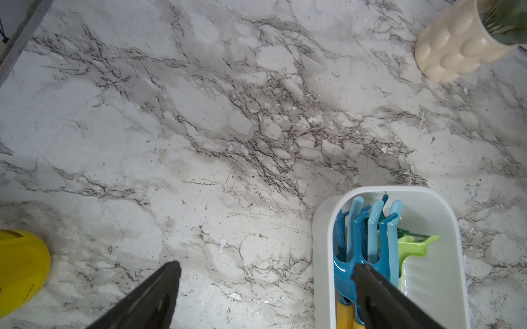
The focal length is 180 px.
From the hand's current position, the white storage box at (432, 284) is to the right.
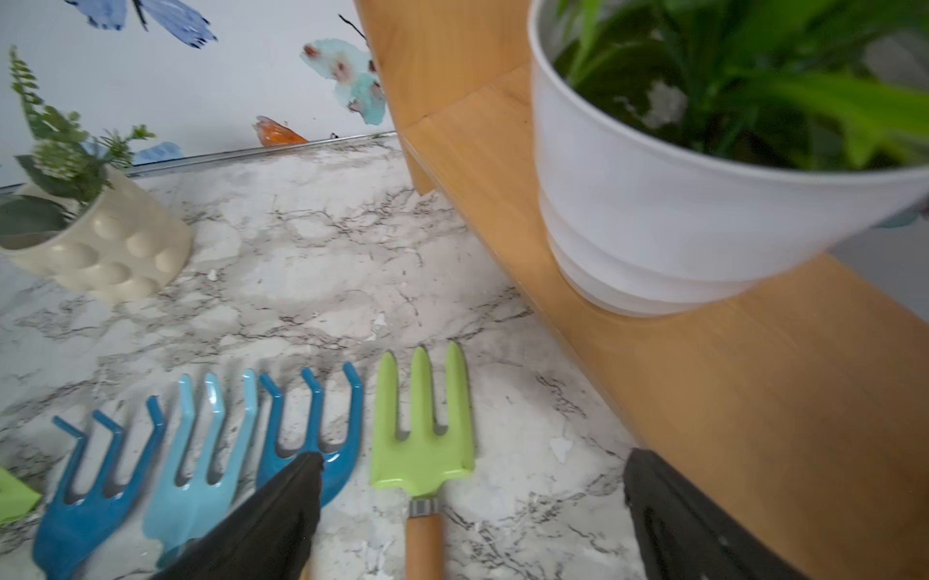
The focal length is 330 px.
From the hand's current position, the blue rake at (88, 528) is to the left.
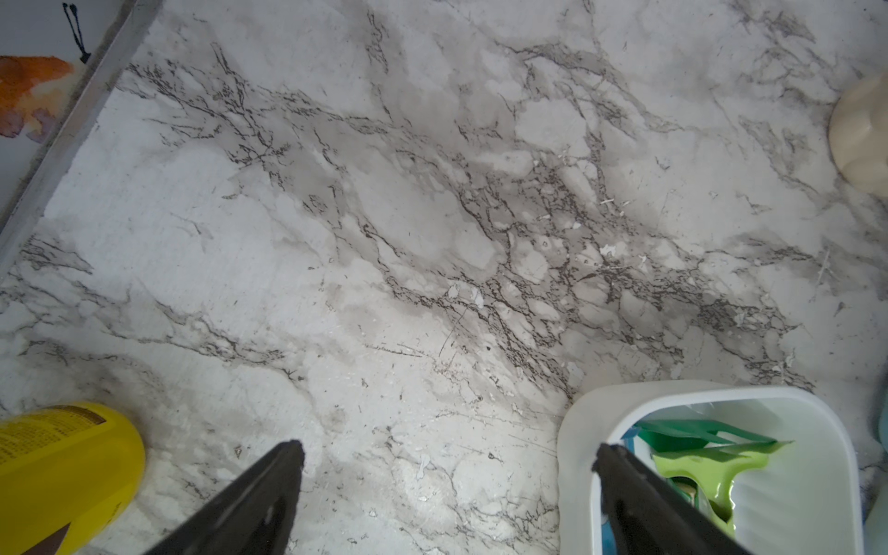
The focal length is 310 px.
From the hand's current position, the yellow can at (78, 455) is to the left.
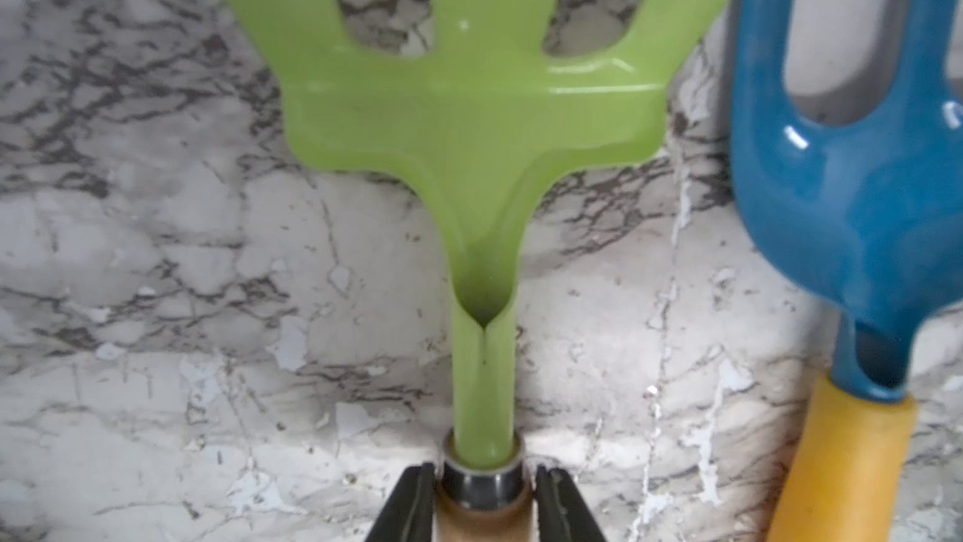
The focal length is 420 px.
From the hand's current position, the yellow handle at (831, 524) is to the right.
